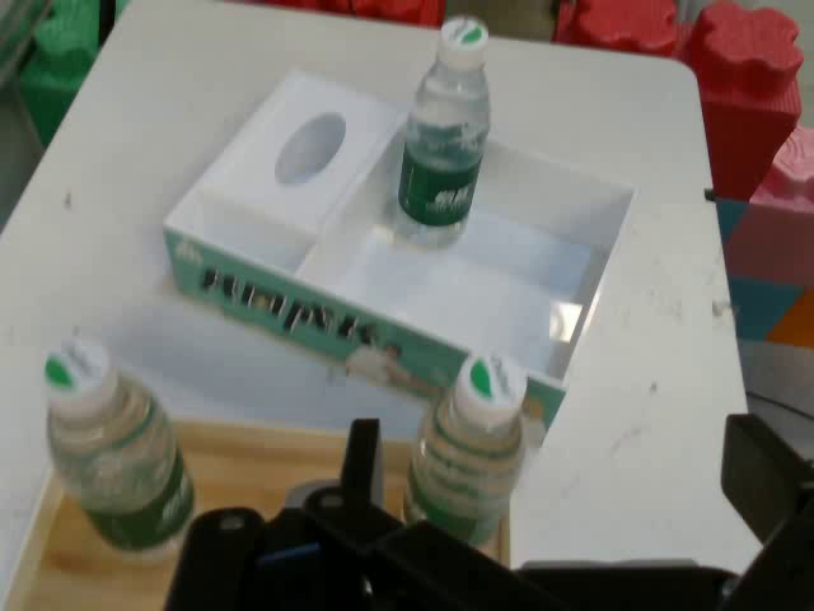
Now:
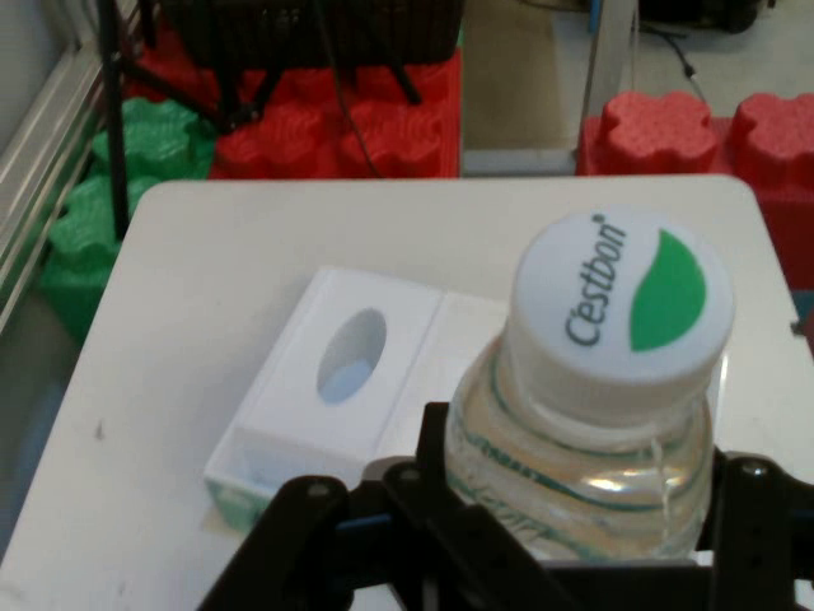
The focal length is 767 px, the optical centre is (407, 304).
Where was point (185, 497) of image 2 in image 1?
[144, 261]
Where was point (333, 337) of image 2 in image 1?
[295, 133]
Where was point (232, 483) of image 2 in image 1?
[189, 234]
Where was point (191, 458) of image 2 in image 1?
[153, 231]
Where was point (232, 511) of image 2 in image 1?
[185, 269]
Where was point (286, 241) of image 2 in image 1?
[262, 62]
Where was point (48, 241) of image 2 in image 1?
[33, 40]
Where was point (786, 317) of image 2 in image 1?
[703, 185]
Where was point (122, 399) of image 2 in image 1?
[93, 174]
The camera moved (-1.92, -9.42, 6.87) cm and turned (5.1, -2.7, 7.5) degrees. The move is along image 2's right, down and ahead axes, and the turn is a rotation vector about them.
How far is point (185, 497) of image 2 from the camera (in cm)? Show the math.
Match in image 1: (144, 261)
Lens distortion: small
With the camera's turn undone = (144, 261) rotated by (-5.1, 2.7, -7.5) degrees = (185, 361)
Disparity in y = 361 − 497 = -136 px
Pixels from centre = 361 − 304 = 57 px
Depth = (focal length × move down − pixels from centre × move ahead) / disparity = (767 × (-9.42) − 57 × 6.87) / (-136) = (-7225.14 − 391.59) / (-136) = -7616.73 / (-136) = 56.0 cm
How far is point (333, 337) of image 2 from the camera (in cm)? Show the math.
Match in image 1: (295, 133)
Lens distortion: small
With the camera's turn undone = (295, 133) rotated by (-5.1, 2.7, -7.5) degrees = (317, 217)
Disparity in y = 217 − 337 = -120 px
Pixels from centre = 217 − 304 = -87 px
Depth = (focal length × move down − pixels from centre × move ahead) / disparity = (767 × (-9.42) − (-87) × 6.87) / (-120) = (-7225.14 − (-597.69)) / (-120) = -6627.45 / (-120) = 55.2 cm
